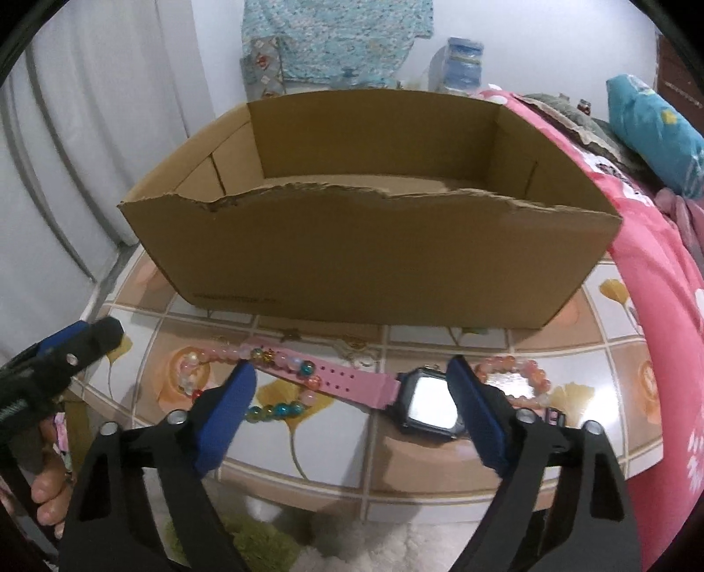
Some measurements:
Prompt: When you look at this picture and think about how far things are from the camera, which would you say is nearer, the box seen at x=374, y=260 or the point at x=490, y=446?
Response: It looks like the point at x=490, y=446 is nearer.

